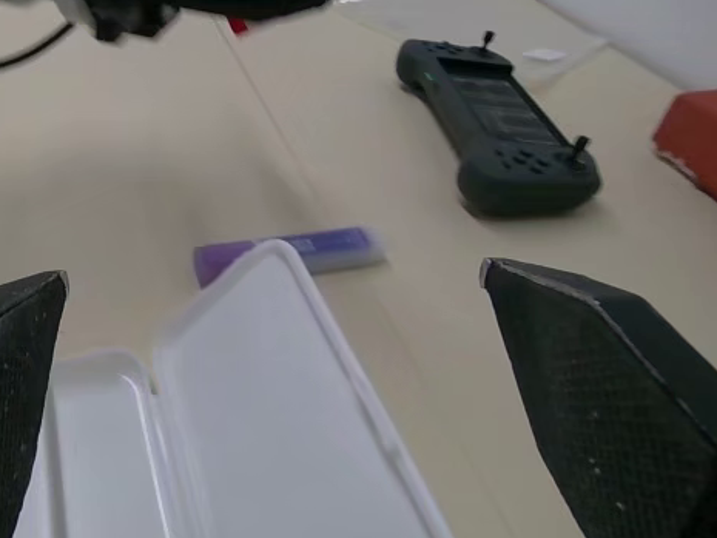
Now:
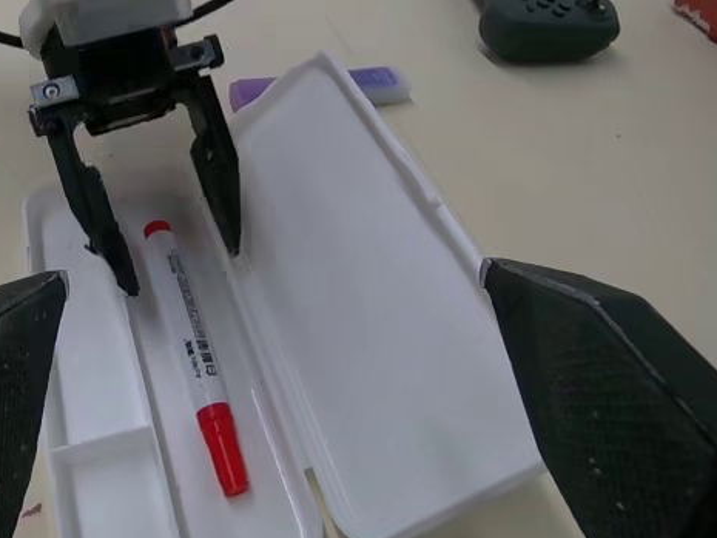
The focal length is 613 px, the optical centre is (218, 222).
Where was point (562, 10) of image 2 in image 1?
[540, 165]
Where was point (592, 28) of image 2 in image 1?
[572, 184]
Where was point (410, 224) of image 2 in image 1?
[366, 461]
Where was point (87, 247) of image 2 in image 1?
hidden
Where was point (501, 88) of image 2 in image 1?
[482, 245]
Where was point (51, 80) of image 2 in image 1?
moved
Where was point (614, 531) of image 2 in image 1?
on the gripper
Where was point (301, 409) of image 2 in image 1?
out of view
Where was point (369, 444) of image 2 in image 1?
out of view
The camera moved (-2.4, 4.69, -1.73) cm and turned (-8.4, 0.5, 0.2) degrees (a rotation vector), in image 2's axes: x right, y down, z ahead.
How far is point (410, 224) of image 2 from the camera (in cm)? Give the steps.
In image 1: (366, 461)
Lens distortion: small
Corrected for the turn = (366, 461) rotated by (8.4, -0.5, -0.2) degrees = (355, 362)
Parallax in y = 362 − 224 = 138 px
Pixels from centre = 362 − 222 = 140 px
Depth = (focal length × move down − pixels from centre × move ahead) ÷ parallax = (613 × 4.69 − 140 × (-1.73)) ÷ 138 = (2874.97 − (-242.2)) ÷ 138 = 3117.17 ÷ 138 = 22.6 cm
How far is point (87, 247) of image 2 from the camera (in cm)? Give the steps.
In image 1: hidden, so can't triangulate
Depth ≈ 29.0 cm
